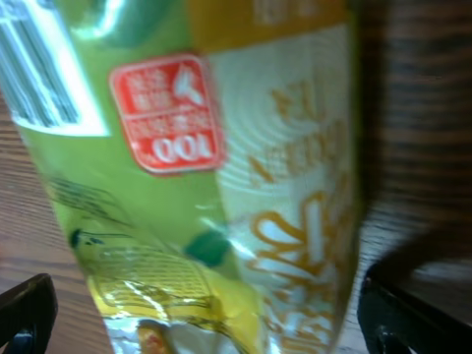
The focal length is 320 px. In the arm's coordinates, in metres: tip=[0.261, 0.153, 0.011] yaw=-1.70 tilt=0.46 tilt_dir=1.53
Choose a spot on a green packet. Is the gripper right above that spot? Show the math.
Green packet: pixel (177, 97)
Spot straight below the gripper: (205, 292)
Offset right in the image ≈ 0.002 m
Offset up in the image ≈ 0.061 m
Image right, in the arm's axes = (cos(yaw), sin(yaw)) = (cos(-1.70), sin(-1.70)) = (-0.129, -0.992)
Image up, in the arm's axes = (-sin(yaw), cos(yaw)) = (0.992, -0.129)
Move = offset right × image right + offset up × image up = 0.002 × (-0.129, -0.992) + 0.061 × (0.992, -0.129) = (0.060, -0.010) m
New position = tip + move = (0.261, 0.153) + (0.060, -0.010) = (0.321, 0.143) m
Distance to move = √(0.060² + (-0.010)²) = 0.061 m
Lined up (within 0.02 m)? 0.061 ≥ 0.02, so no
